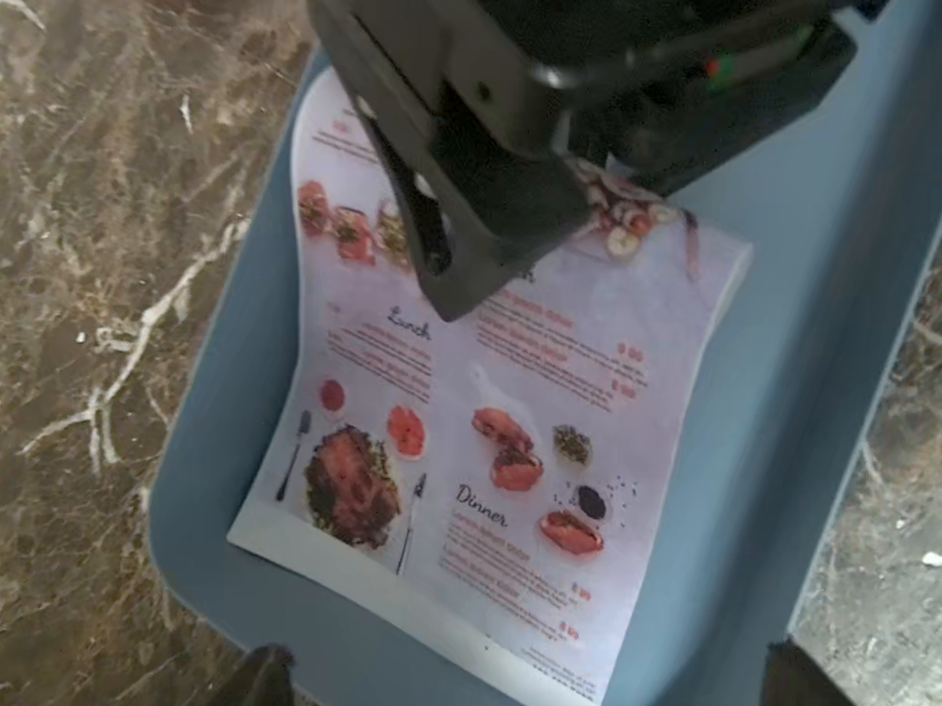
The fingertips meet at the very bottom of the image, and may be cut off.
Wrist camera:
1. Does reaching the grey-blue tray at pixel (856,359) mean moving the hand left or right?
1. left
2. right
2
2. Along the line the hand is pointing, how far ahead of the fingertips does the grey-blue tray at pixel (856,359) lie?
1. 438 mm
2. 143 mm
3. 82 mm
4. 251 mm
3
